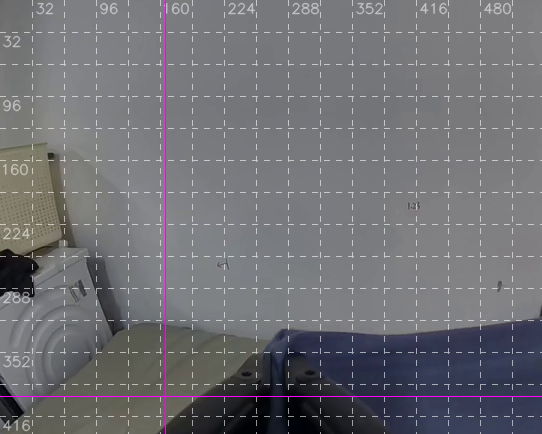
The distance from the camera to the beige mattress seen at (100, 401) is 674 millimeters.
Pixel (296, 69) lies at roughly 805 millimeters from the camera.
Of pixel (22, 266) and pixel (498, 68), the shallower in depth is pixel (498, 68).
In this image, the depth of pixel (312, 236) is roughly 921 millimeters.
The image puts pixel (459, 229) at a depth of 784 millimeters.
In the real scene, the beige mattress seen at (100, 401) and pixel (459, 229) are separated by 1224 millimeters, point to point.
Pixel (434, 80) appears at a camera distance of 700 millimeters.
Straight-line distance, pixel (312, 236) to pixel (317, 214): 73 millimeters.
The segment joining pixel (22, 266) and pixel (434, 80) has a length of 1471 millimeters.
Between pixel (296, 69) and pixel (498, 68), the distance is 625 millimeters.
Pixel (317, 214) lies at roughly 899 millimeters from the camera.
